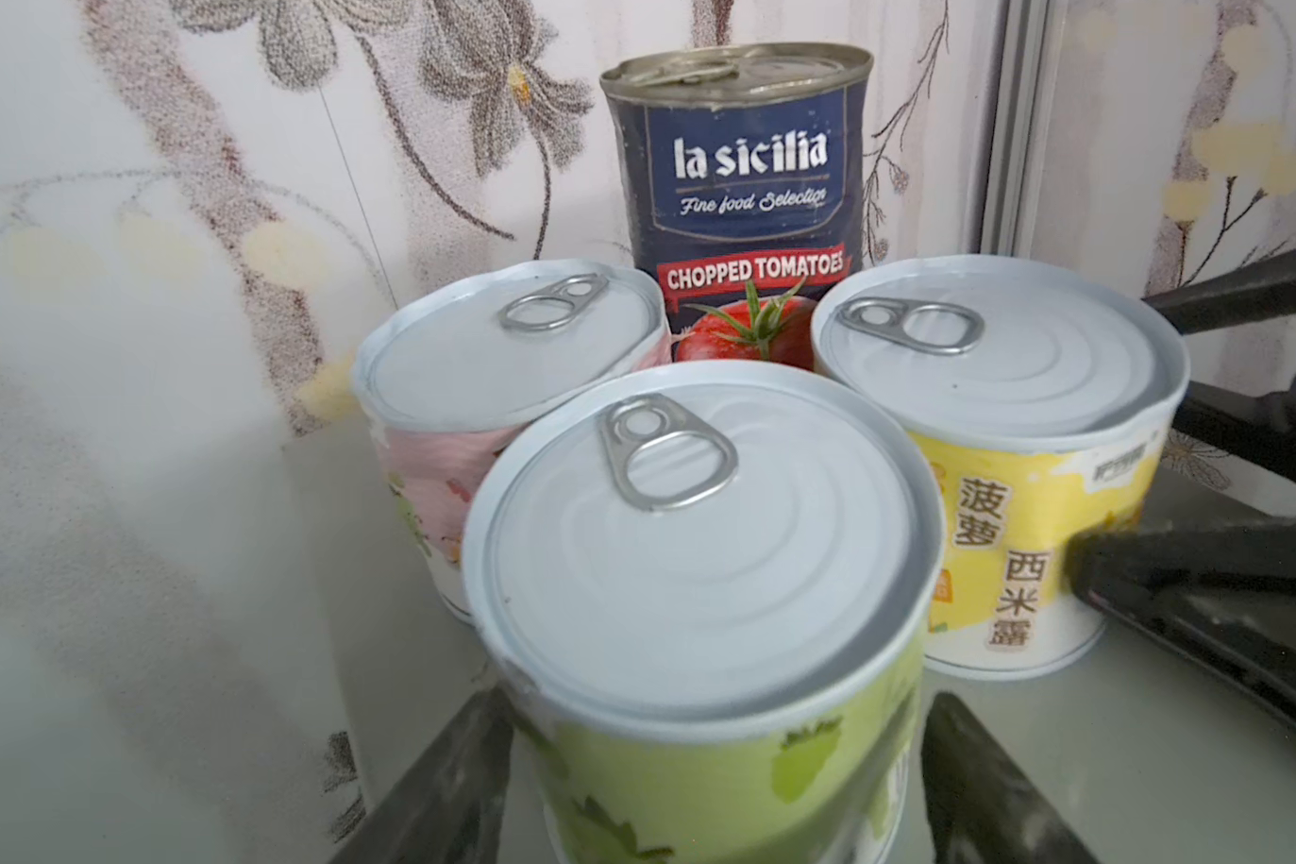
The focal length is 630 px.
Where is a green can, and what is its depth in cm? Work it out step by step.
Location: (700, 575)
Opposite edges: (483, 643), (920, 643)
Span in pixels = 920 − 483 = 437 px
True span ≈ 5.8 cm
Depth = focal length × true span / span in pixels = 630 × 5.8 / 437 = 8.4 cm
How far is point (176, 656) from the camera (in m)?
0.321
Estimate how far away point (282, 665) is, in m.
0.358
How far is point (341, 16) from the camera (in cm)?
28.9
